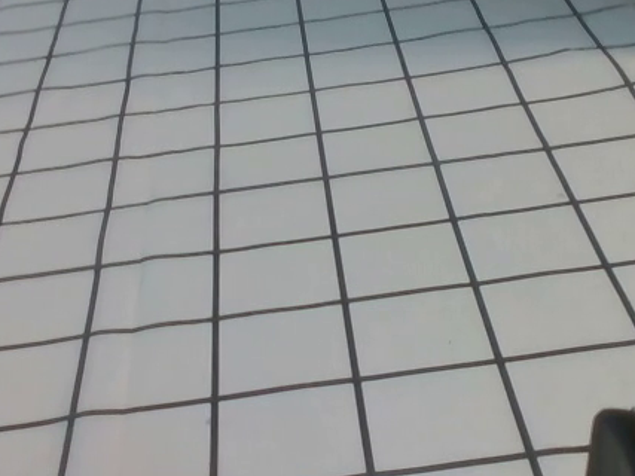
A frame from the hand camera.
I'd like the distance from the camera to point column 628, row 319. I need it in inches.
12.3 inches
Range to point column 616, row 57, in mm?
451 millimetres
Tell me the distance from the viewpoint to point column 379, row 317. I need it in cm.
33.0 centimetres
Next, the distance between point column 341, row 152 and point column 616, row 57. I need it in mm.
148 millimetres
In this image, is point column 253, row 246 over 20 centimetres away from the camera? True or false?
true
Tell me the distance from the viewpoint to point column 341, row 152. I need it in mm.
419 millimetres
